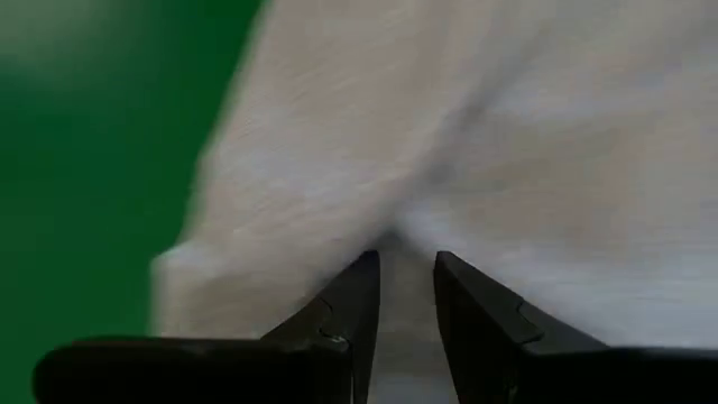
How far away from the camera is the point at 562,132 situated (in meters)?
0.12

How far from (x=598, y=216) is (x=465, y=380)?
7.9 centimetres

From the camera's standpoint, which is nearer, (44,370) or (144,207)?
(44,370)

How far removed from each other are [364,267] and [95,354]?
62 millimetres

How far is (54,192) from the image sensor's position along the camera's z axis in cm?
14.0

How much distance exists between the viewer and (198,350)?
3.5cm

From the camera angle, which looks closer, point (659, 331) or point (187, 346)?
point (187, 346)

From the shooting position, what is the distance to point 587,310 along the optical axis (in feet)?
0.39

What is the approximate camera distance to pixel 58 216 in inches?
5.43

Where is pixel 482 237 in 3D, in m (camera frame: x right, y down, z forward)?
(0.041, 0.011, 0.123)

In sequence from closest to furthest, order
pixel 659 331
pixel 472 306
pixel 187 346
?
pixel 187 346 → pixel 472 306 → pixel 659 331

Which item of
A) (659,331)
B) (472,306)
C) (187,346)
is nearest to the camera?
(187,346)

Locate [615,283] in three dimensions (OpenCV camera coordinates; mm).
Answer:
(83, 25, 118)

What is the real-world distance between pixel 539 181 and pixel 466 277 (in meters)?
0.06

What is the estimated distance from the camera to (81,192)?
0.14 meters

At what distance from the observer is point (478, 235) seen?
12.3 cm

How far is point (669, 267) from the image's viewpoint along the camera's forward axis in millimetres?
118

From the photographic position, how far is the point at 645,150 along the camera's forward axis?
123 millimetres

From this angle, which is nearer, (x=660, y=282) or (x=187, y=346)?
(x=187, y=346)

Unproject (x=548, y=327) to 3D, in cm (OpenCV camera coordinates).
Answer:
(3.2, 2.1, 6.2)

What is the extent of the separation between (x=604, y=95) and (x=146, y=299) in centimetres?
17.7

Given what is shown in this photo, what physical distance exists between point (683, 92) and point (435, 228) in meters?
0.10

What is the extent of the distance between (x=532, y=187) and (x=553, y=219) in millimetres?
13
